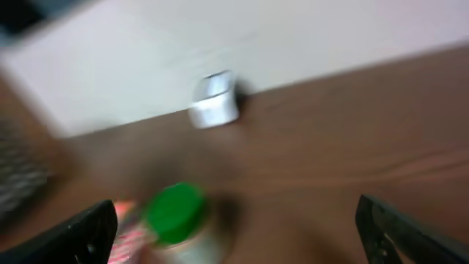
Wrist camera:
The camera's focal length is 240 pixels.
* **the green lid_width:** 60 mm
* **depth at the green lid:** 236 mm
